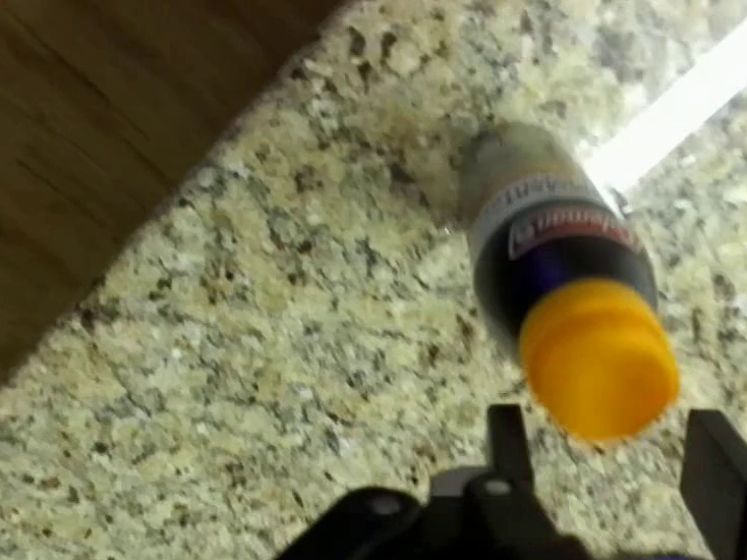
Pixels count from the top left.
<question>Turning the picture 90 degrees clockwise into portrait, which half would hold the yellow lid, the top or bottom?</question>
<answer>bottom</answer>
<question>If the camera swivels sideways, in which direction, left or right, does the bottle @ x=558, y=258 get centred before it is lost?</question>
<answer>right</answer>
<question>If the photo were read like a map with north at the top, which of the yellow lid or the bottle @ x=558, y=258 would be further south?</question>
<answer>the yellow lid</answer>
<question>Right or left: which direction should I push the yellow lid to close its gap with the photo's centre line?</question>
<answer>left</answer>
